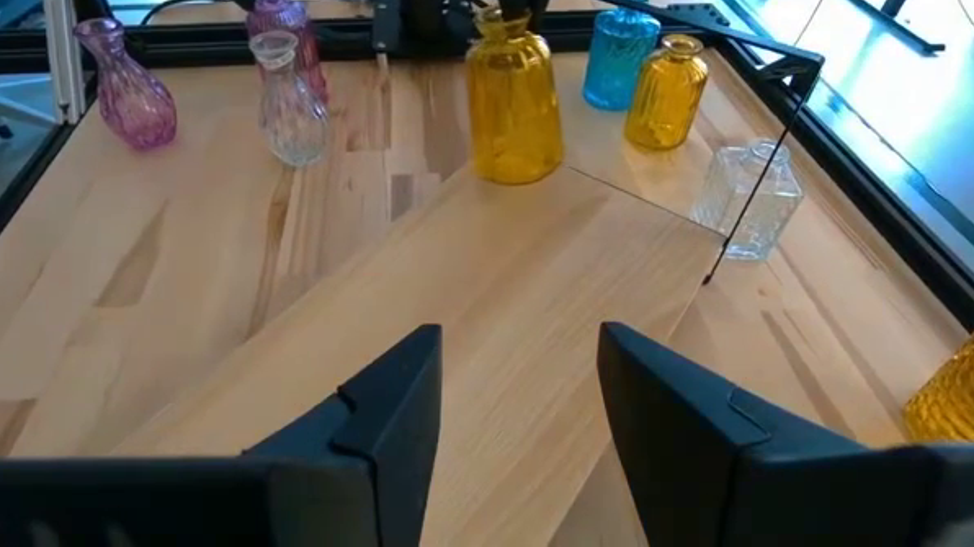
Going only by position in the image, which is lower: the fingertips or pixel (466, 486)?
pixel (466, 486)

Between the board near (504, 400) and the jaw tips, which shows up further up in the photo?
the jaw tips

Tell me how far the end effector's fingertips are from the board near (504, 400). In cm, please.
18.9

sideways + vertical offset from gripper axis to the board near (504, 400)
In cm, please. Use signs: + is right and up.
[0.5, -11.9]

